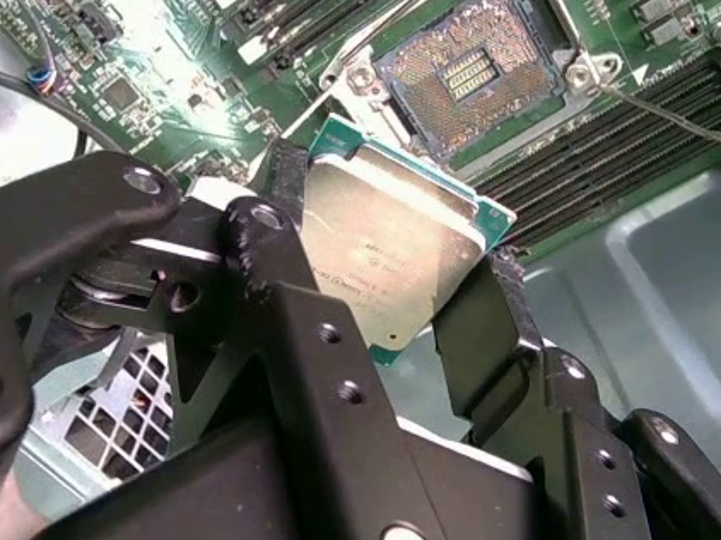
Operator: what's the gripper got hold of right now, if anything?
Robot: it's holding a square chip with a silvery metal top and green edges.
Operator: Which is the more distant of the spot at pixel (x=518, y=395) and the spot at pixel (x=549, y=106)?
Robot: It would be the spot at pixel (x=549, y=106).
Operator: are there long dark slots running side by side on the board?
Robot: yes, there are
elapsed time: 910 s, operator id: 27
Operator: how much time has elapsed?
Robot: 910 s
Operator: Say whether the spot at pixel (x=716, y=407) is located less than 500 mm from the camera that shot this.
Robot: yep
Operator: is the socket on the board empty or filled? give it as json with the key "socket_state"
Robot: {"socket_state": "empty"}
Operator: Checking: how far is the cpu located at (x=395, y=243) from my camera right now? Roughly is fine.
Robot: It's about 146 mm away.
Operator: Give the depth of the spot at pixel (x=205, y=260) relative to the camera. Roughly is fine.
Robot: That's 109 mm.
